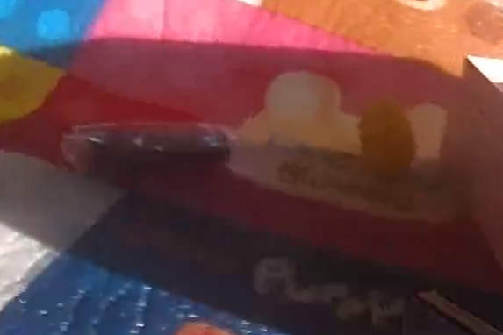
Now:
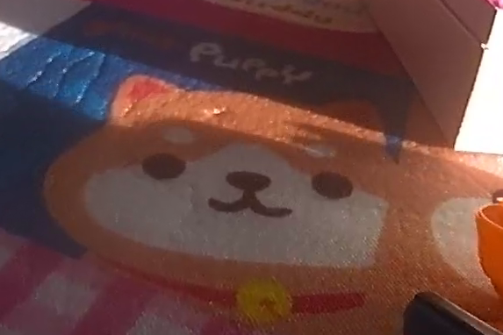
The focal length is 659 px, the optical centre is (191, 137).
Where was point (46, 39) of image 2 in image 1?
[72, 260]
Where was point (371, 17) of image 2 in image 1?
[461, 199]
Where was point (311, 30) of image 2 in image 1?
[392, 224]
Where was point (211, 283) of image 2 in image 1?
out of view
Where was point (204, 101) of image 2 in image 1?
out of view
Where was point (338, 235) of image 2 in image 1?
out of view
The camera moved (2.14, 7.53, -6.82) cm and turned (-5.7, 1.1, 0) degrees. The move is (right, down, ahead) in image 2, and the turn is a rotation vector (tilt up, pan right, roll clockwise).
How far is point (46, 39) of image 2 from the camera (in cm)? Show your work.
In image 1: (72, 260)
Lens distortion: small
Corrected for the turn = (72, 260) rotated by (5.7, -1.1, 0) degrees = (61, 193)
Disparity in y = 193 - 39 = 154 px
Pixels from centre = 193 - 137 = 56 px
Depth = (focal length * move down - pixels from centre * move ahead) / disparity = (659 * 7.53 - 56 * (-6.82)) / 154 = (4962.27 - (-381.92)) / 154 = 5344.19 / 154 = 34.7 cm
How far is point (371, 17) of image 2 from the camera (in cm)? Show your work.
In image 1: (461, 199)
Lens distortion: too large to triangulate
Depth ≈ 41.1 cm
